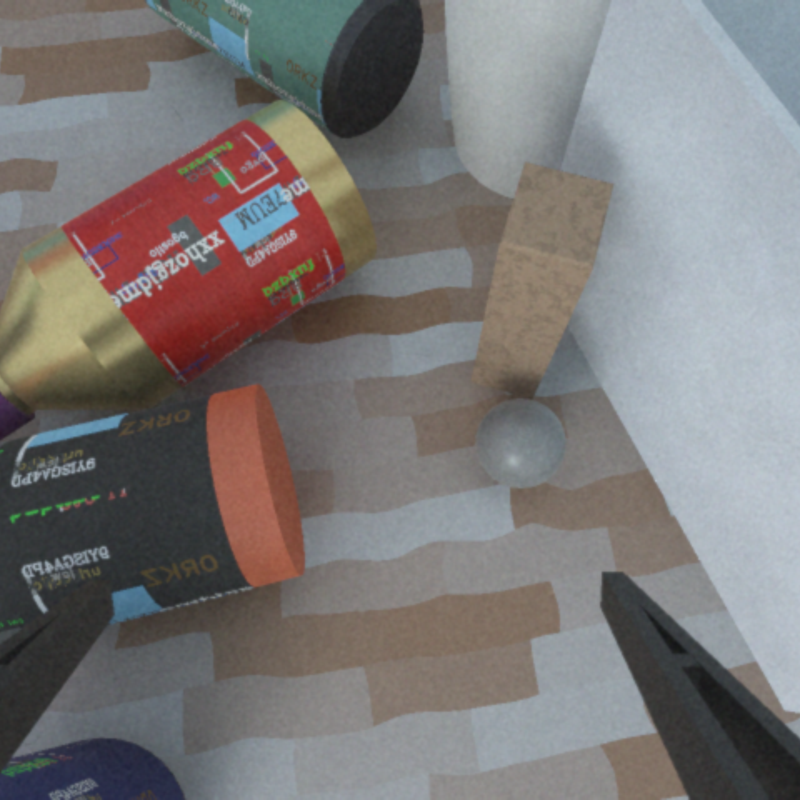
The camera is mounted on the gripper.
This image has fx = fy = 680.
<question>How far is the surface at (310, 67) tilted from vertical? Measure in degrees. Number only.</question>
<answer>29</answer>
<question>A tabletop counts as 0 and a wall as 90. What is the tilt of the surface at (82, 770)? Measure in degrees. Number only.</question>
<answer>90</answer>
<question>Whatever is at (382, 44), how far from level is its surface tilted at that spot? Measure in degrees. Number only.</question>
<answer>90</answer>
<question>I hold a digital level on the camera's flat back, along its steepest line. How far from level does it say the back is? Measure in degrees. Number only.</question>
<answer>21</answer>
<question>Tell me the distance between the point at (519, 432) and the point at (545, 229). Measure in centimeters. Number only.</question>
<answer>8</answer>
